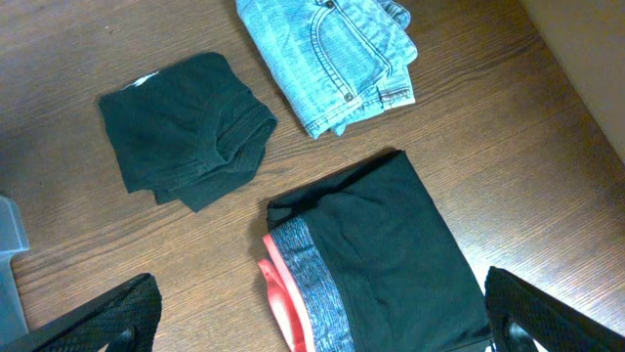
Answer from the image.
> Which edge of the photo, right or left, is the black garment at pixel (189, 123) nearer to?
left
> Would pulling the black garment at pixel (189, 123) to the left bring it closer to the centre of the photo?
no
